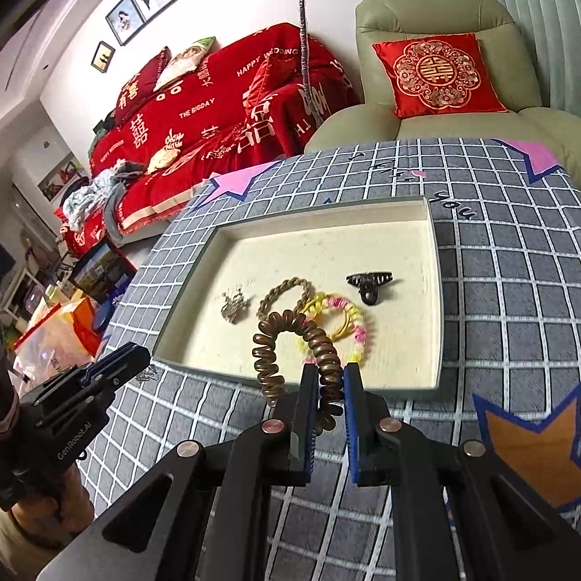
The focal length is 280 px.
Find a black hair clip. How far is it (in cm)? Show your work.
Position in the image: (367, 281)
Edge pixels: (369, 272), (372, 304)
Apparent size = √((372 - 369)² + (304 - 272)²) = 32 px
True size ≈ 3.0 cm
Depth = focal length × true size / apparent size = 280 × 3.0 / 32 = 26.2 cm
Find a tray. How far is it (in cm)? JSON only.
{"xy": [322, 244], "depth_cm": 32.5}
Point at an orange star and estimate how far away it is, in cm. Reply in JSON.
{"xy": [542, 452], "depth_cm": 13.9}
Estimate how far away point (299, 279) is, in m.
0.29
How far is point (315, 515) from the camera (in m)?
0.17
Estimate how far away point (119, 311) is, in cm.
40.2
